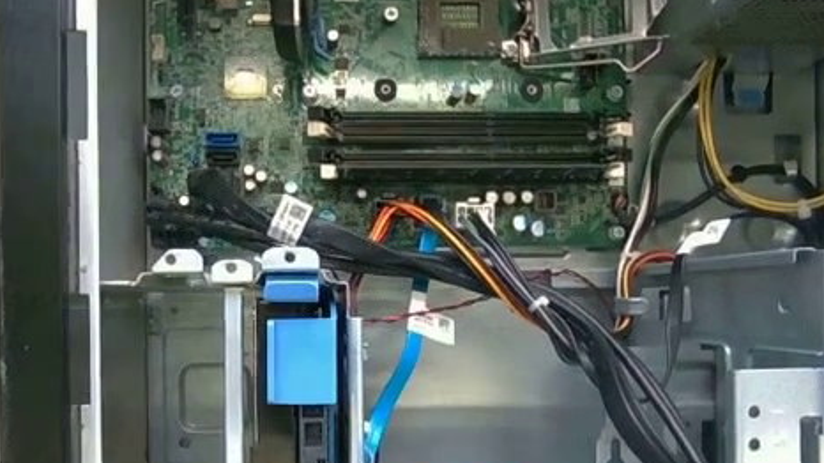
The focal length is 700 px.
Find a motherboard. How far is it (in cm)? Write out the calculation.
Location: (373, 34)
Edges: (149, 58), (639, 58)
Span in pixels = 639 − 149 = 490 px
True span ≈ 24.3 cm
Distance from the camera = focal length × true span ÷ span in pixels = 700 × 24.3 ÷ 490 = 34.7 cm
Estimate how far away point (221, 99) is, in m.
0.352
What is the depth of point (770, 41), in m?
0.327
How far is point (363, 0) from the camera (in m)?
0.355
